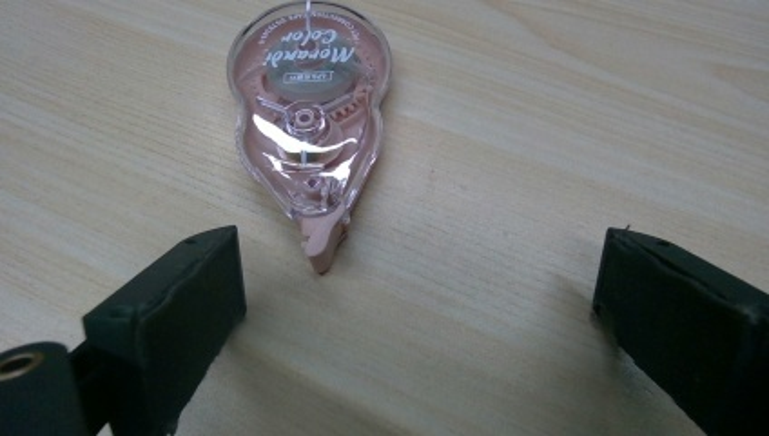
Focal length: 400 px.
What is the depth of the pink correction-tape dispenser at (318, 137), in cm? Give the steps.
Physical span ≈ 4.2 cm
Edges: (236, 137), (379, 137)
Span in pixels = 379 - 236 = 143 px
Distance = focal length × physical span / span in pixels = 400 × 4.2 / 143 = 11.7 cm
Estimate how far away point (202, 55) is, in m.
0.145
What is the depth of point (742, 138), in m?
0.129
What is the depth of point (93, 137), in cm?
12.7
